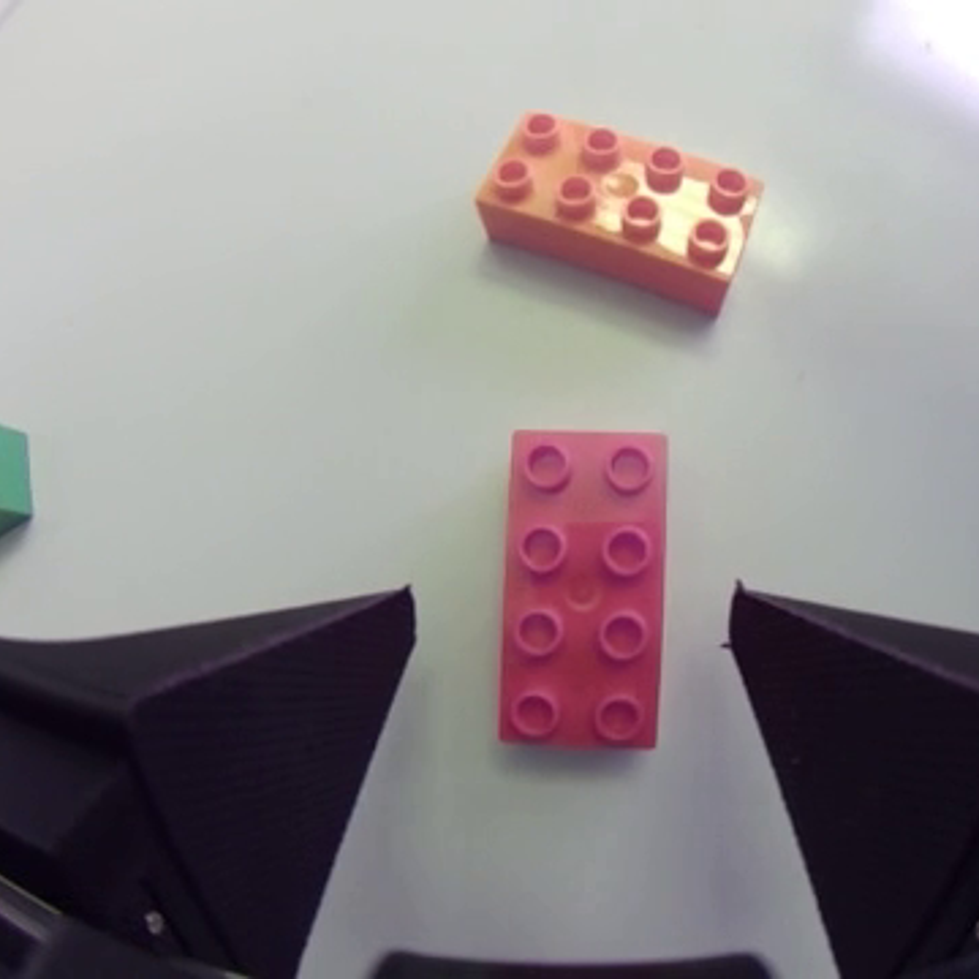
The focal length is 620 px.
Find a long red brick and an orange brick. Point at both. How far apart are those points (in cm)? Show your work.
Long red brick: pixel (588, 583), depth ≈ 11.5 cm
Orange brick: pixel (615, 213), depth ≈ 13.3 cm
Gap across the image ≈ 7.9 cm
Depth gap = 13.3 − 11.5 = 1.8 cm
Distance = √(gap across the image² + depth gap²) = √(7.9² + 1.8²) = 8.1 cm
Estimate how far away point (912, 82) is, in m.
0.159
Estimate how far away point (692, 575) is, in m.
0.134
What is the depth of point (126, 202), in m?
0.176
